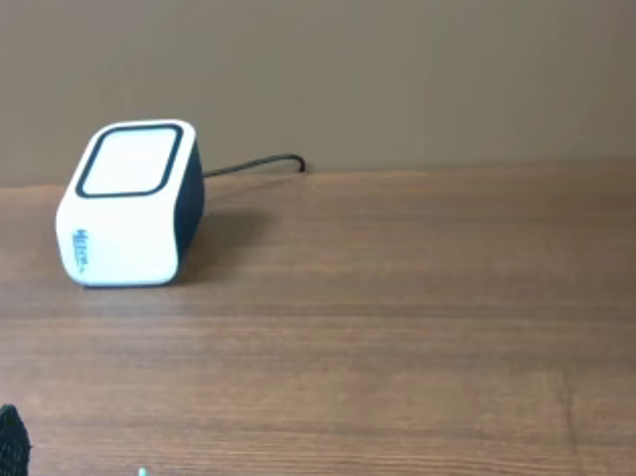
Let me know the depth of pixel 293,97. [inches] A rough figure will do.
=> I'd say 24 in.
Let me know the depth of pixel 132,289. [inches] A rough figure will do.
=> I'd say 19 in.
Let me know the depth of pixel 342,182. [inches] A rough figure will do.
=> I'd say 24 in.
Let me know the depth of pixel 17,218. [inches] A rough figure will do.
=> I'd say 25 in.
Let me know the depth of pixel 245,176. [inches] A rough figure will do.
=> I'd say 26 in.
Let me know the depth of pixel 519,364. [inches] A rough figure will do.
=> I'd say 15 in.
